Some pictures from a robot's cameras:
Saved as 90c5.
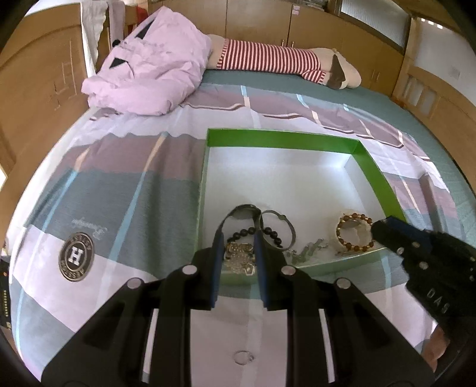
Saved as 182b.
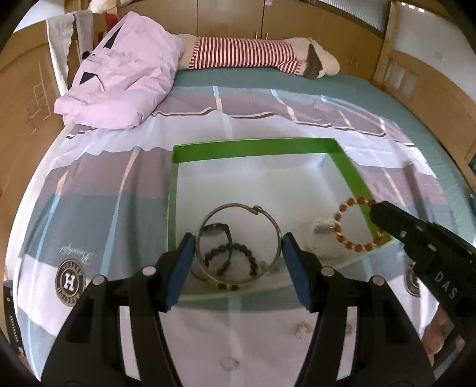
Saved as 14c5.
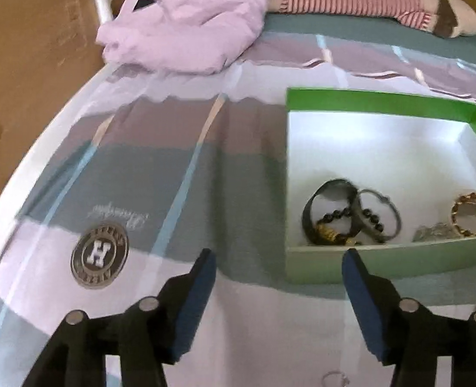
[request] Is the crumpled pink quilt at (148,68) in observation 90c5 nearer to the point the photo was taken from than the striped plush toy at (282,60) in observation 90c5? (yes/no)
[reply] Yes.
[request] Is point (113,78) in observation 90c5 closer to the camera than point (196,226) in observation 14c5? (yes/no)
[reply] No.
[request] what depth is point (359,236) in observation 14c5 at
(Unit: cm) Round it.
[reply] 23 cm.
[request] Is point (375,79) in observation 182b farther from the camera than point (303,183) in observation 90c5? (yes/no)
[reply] Yes.
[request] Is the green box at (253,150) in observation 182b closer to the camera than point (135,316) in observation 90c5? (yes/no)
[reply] No.
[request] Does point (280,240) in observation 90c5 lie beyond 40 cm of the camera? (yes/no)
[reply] No.
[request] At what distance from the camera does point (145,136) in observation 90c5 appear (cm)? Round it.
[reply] 37 cm.
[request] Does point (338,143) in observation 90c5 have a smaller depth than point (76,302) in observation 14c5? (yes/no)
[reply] No.
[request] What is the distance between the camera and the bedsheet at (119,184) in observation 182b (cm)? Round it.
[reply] 29 cm.
